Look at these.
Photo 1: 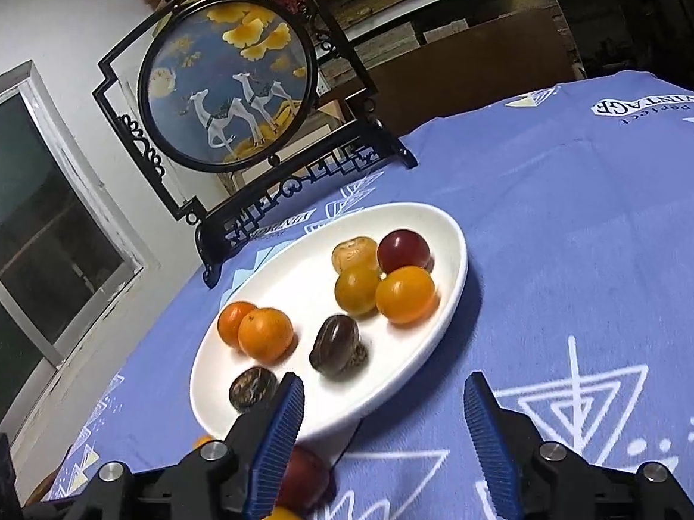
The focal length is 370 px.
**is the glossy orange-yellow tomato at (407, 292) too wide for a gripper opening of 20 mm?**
yes

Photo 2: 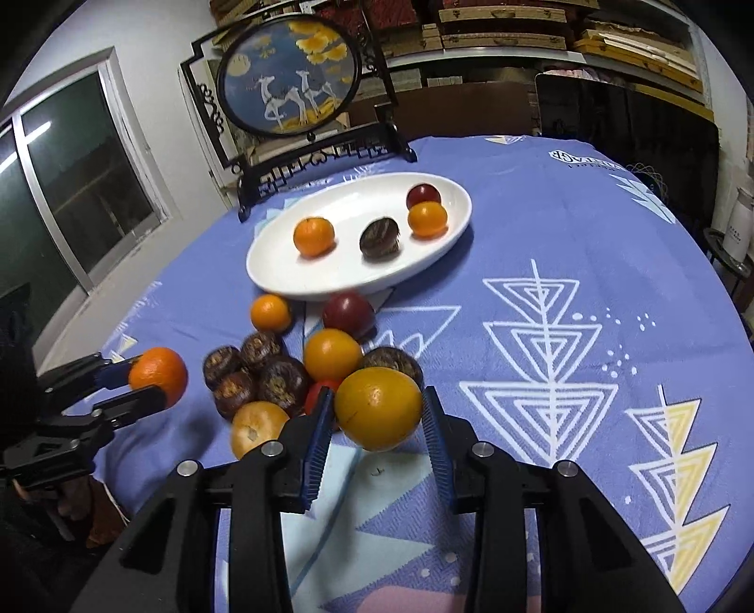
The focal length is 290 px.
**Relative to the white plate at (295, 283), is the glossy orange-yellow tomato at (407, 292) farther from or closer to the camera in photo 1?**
closer

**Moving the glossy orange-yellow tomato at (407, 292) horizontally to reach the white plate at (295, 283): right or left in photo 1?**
left

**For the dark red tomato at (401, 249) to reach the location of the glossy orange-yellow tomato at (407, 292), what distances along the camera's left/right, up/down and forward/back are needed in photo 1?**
3 mm right, 32 mm down and 36 mm back

